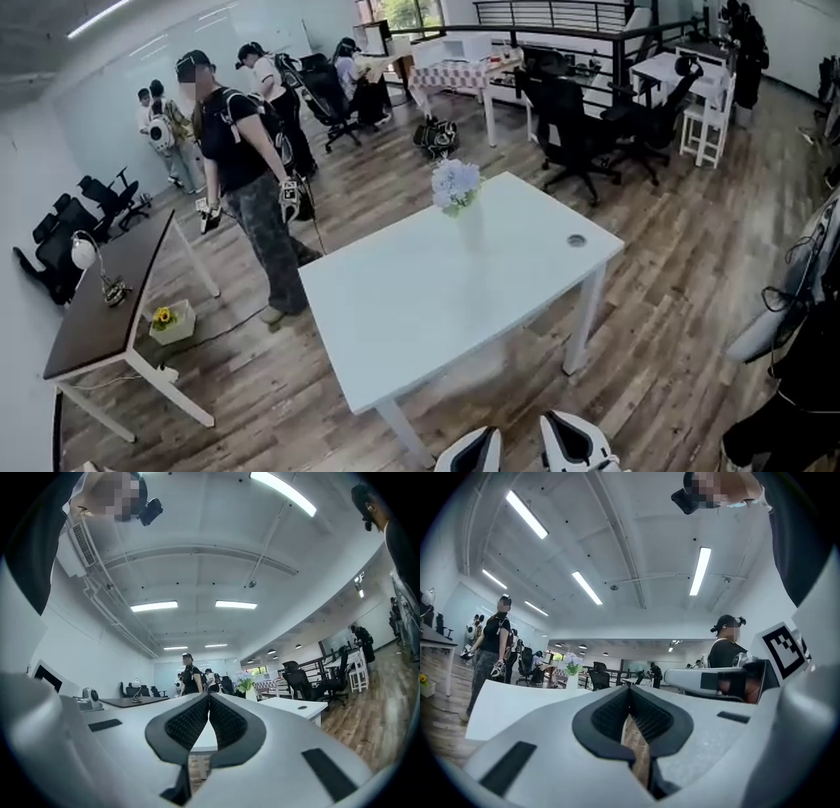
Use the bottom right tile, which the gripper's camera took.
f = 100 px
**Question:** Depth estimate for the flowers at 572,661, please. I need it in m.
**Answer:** approx. 0.56 metres

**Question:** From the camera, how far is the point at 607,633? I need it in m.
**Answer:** approx. 3.96 metres

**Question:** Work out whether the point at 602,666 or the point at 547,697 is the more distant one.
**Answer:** the point at 602,666

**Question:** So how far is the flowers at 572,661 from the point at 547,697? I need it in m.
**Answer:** approx. 0.39 metres

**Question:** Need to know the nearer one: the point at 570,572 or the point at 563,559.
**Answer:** the point at 563,559

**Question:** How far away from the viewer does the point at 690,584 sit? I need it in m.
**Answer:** approx. 2.46 metres

